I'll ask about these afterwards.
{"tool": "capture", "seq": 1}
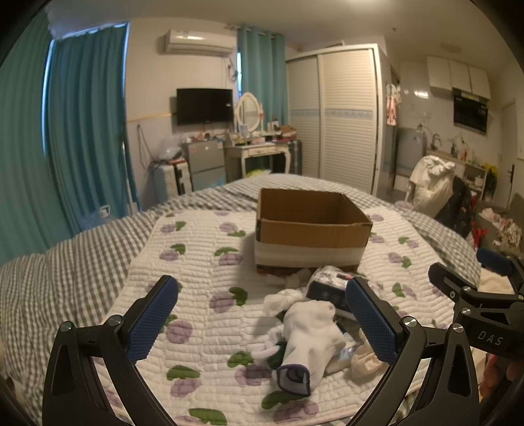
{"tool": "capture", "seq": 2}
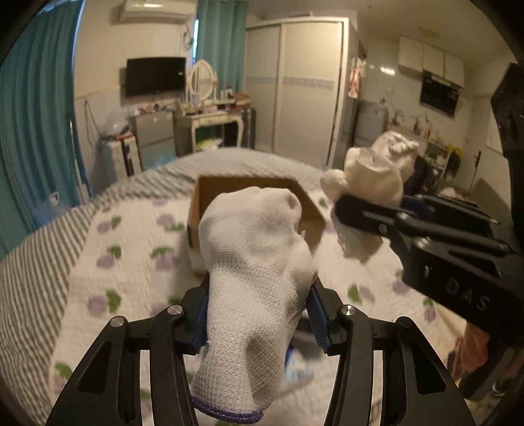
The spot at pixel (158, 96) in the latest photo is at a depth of 168.3 cm.
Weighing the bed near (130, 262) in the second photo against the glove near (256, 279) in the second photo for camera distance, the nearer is the glove.
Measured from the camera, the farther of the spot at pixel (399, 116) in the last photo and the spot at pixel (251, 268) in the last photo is the spot at pixel (399, 116) in the last photo.
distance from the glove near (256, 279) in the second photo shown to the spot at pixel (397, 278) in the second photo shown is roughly 42.4 cm
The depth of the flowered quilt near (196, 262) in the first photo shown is 40.1 cm.
